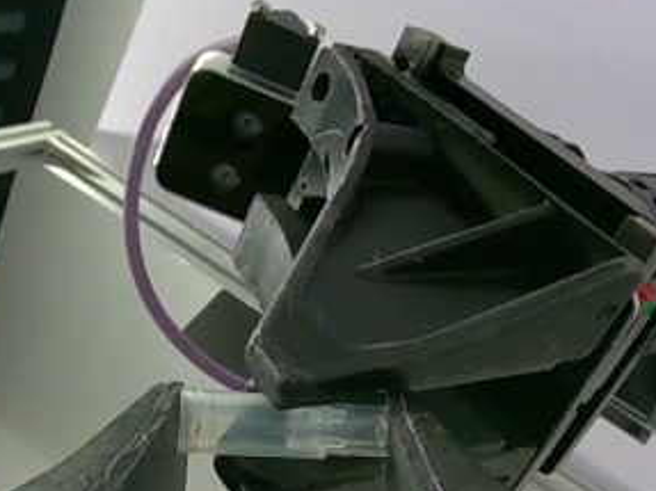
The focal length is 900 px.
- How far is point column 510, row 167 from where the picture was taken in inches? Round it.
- It's roughly 8 inches from the lens.
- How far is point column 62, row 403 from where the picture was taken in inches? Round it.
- It's roughly 109 inches from the lens.
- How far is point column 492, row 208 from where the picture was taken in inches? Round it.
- It's roughly 8 inches from the lens.
